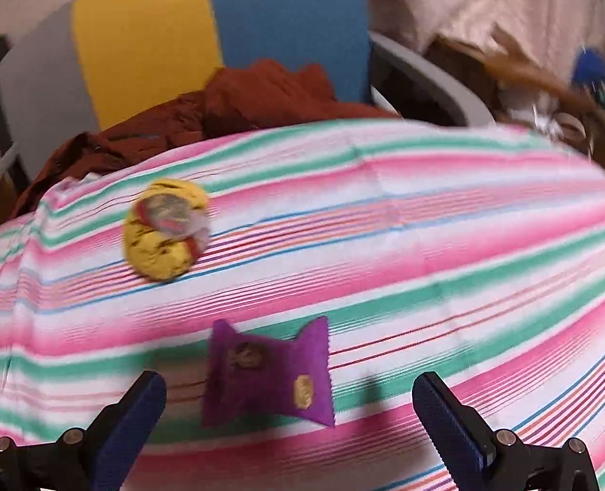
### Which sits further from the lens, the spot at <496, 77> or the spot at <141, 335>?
the spot at <496, 77>

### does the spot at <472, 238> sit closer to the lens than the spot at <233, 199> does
yes

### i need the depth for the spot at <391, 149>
9.6 in

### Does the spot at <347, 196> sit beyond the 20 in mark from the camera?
no

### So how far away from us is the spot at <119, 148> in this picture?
18.1 in

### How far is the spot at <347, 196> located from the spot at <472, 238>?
3.9 in

